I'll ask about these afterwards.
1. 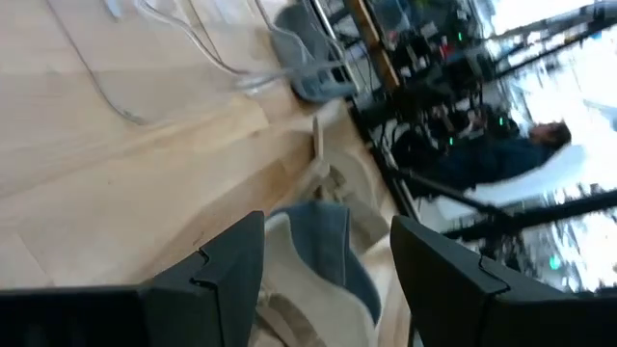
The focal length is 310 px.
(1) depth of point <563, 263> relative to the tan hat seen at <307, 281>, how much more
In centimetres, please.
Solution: 275.1 centimetres
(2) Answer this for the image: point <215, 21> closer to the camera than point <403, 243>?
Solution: no
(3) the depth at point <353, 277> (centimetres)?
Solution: 37.2 centimetres
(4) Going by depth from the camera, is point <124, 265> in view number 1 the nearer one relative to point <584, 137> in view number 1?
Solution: yes
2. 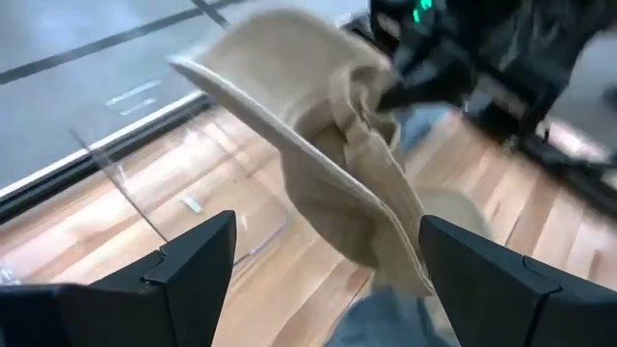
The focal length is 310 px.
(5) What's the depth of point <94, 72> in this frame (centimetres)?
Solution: 159.6 centimetres
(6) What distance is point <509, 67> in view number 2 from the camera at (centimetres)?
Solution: 23.7 centimetres
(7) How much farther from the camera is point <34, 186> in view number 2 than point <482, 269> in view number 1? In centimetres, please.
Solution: 32.2 centimetres
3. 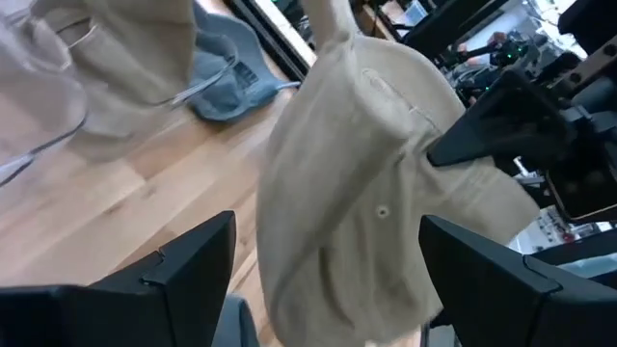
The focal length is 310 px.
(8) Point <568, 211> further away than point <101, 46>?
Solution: no
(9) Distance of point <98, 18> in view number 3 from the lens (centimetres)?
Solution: 31.4 centimetres
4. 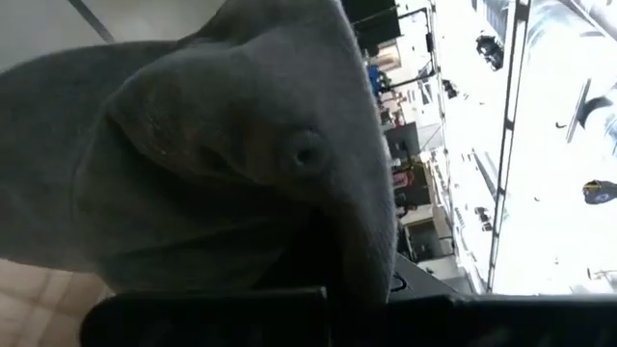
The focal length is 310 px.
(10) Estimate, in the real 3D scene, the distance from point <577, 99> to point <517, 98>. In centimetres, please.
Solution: 67.9 centimetres
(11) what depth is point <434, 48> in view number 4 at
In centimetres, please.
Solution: 407.6 centimetres
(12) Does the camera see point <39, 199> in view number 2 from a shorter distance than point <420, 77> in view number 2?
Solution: no
